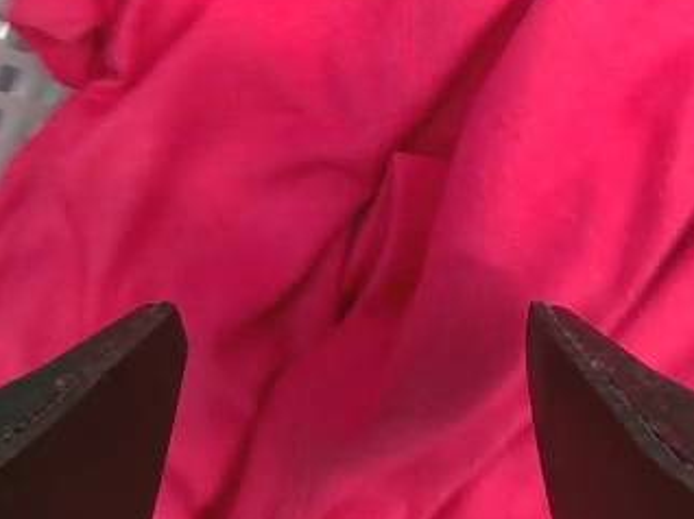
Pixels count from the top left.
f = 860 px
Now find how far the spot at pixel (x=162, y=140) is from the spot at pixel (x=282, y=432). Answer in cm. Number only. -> 6.9
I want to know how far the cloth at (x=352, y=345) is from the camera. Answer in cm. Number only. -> 18.3
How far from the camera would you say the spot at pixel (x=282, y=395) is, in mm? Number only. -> 186
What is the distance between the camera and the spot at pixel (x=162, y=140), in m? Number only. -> 0.189
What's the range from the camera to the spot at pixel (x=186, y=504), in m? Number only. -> 0.190
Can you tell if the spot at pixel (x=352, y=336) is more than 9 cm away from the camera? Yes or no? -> yes
